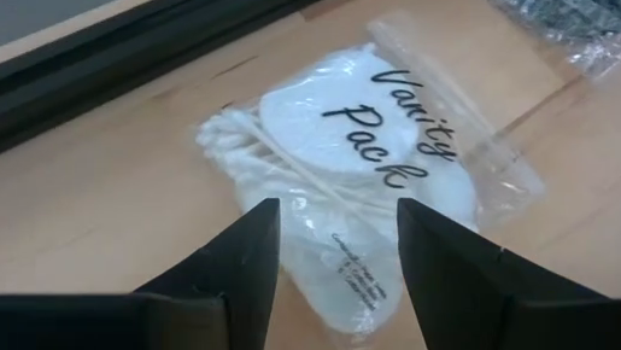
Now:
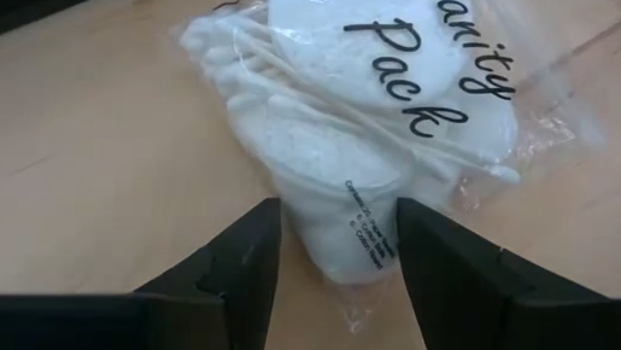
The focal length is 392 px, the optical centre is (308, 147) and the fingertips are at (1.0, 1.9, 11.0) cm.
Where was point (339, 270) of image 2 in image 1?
[336, 315]
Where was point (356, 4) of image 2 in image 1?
[328, 97]
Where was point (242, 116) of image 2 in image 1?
[247, 192]
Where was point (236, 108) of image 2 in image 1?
[242, 185]
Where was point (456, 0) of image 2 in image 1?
[405, 90]
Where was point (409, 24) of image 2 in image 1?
[371, 108]
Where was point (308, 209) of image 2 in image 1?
[303, 265]
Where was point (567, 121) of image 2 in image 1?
[514, 180]
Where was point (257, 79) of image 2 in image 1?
[257, 161]
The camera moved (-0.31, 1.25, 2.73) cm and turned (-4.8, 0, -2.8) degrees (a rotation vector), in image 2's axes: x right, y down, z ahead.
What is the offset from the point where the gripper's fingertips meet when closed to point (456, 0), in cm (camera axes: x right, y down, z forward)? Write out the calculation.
In image 1: (405, 90)
Lens distortion: small
With the camera's turn undone = (405, 90) rotated by (4.8, 0, 2.8) degrees = (410, 61)
Shift in y = 61 - 0 = 61 px
Pixels from centre = 61 - 147 = -86 px
Depth = (focal length * move down - pixels from centre * move ahead) / shift = (392 * 1.25 - (-86) * 2.73) / 61 = (490 - (-234.78)) / 61 = 724.78 / 61 = 11.9 cm
Right of the camera = (x - centre x) * depth / focal length = (456 - 308) * 11.9 / 392 = 4.5 cm
Down from the camera = (y - centre y) * depth / focal length = (0 - 147) * 11.9 / 392 = -4.5 cm
Offset = (right, down, depth) - fingertips = (4.5, -4.5, 11.9) - (1.0, 1.9, 11.0) = (3.5, -6.4, 0.9) cm
If I closed now, would that point be between the fingertips? no
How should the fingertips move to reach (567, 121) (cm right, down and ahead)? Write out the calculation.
In image 1: (514, 180)
Lens distortion: small
With the camera's turn undone = (514, 180) rotated by (4.8, 0, 2.8) degrees = (512, 157)
Shift in x = 512 - 567 = -55 px
Pixels from centre = 512 - 308 = 204 px
Depth = (focal length * move right - pixels from centre * move ahead) / shift = (392 * (-0.31) - 204 * 2.73) / (-55) = (-121.52 - 556.92) / (-55) = -678.44 / (-55) = 12.3 cm
Right of the camera = (x - centre x) * depth / focal length = (567 - 308) * 12.3 / 392 = 8.1 cm
Down from the camera = (y - centre y) * depth / focal length = (121 - 147) * 12.3 / 392 = -0.8 cm
Offset = (right, down, depth) - fingertips = (8.1, -0.8, 12.3) - (1.0, 1.9, 11.0) = (7.1, -2.7, 1.3) cm
If I closed now, would that point be between the fingertips? no
